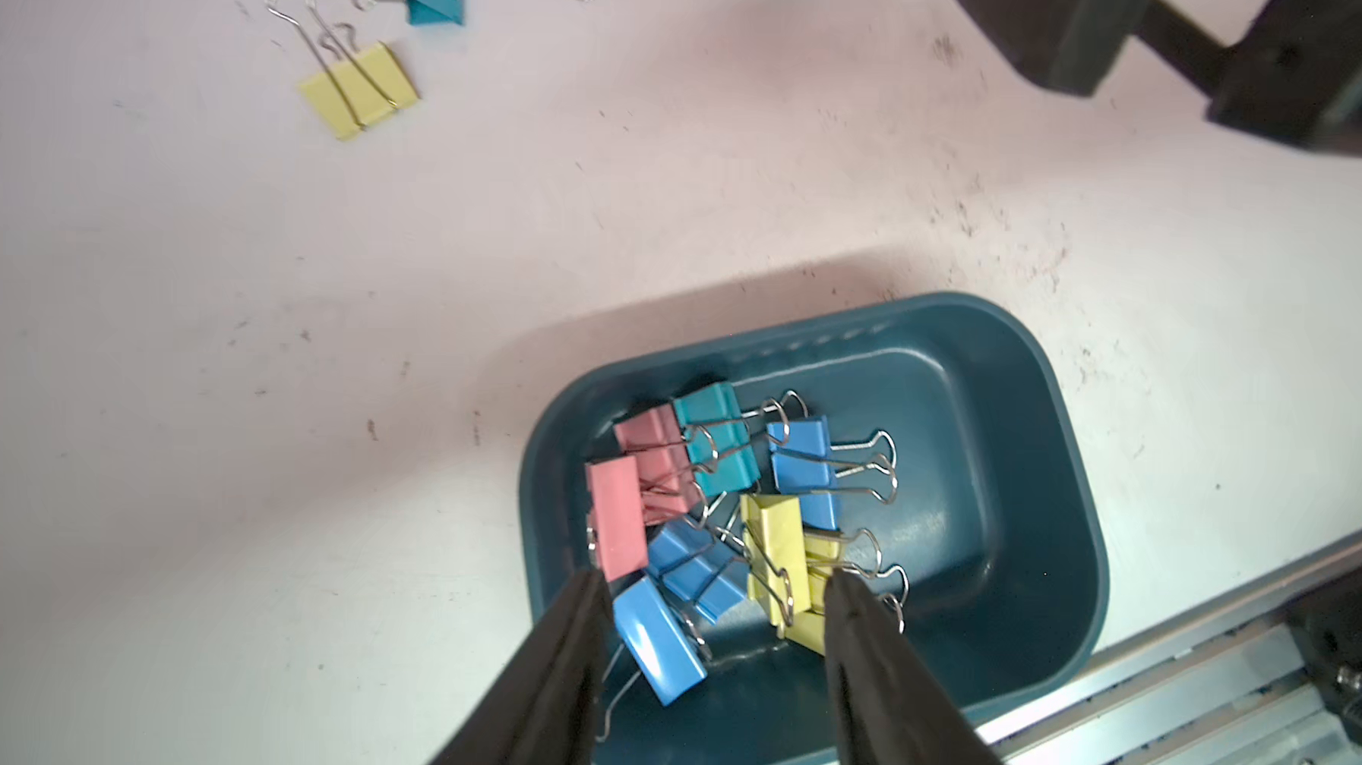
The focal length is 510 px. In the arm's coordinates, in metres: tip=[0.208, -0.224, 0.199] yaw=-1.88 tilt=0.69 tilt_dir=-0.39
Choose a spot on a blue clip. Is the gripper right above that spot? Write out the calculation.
Blue clip: at (649, 630)
Where the gripper would land: (689, 497)
Offset right in the picture ≈ -0.018 m
Offset up in the picture ≈ -0.054 m
Picture right, in the arm's axes = (cos(yaw), sin(yaw)) = (cos(-1.88), sin(-1.88)) = (-0.304, -0.953)
Picture up, in the arm's axes = (-sin(yaw), cos(yaw)) = (0.953, -0.304)
Move = offset right * picture right + offset up * picture up = -0.018 * (-0.304, -0.953) + (-0.054) * (0.953, -0.304) = (-0.046, 0.034) m
New position = tip + move = (0.208, -0.224) + (-0.046, 0.034) = (0.162, -0.190) m
Distance to move = sqrt((-0.046)^2 + 0.034^2) = 0.057 m
Lined up (within 0.02 m)? 0.057 >= 0.02, so no
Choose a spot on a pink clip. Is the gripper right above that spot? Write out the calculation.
Pink clip: at (614, 519)
Where the gripper would land: (689, 497)
Offset right in the picture ≈ -0.036 m
Offset up in the picture ≈ -0.008 m
Picture right, in the arm's axes = (cos(yaw), sin(yaw)) = (cos(-1.88), sin(-1.88)) = (-0.304, -0.953)
Picture up, in the arm's axes = (-sin(yaw), cos(yaw)) = (0.953, -0.304)
Move = offset right * picture right + offset up * picture up = -0.036 * (-0.304, -0.953) + (-0.008) * (0.953, -0.304) = (0.003, 0.037) m
New position = tip + move = (0.208, -0.224) + (0.003, 0.037) = (0.211, -0.187) m
Distance to move = sqrt(0.003^2 + 0.037^2) = 0.037 m
Lined up (within 0.02 m)? 0.037 >= 0.02, so no
